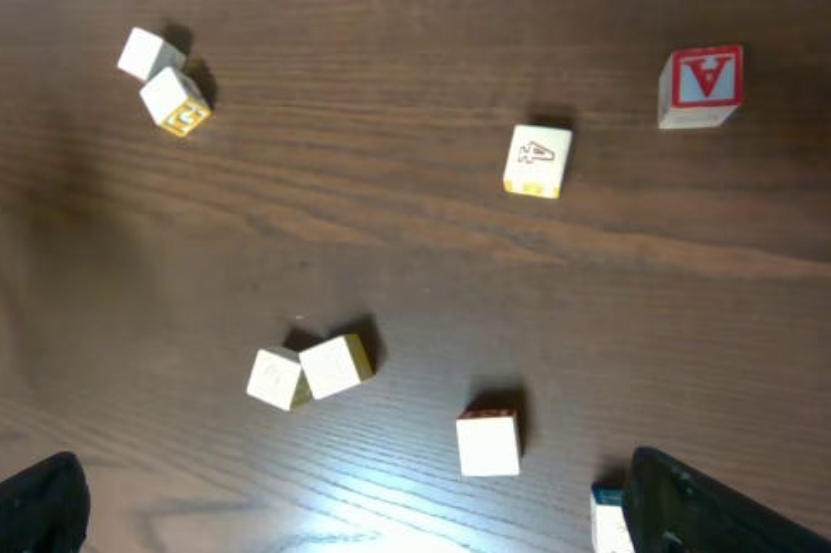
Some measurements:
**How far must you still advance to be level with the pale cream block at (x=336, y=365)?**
approximately 7.9 in

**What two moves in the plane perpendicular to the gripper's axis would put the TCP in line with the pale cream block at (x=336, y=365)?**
0.2 in to the left, 3.8 in down

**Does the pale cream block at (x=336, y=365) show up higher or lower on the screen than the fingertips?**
higher

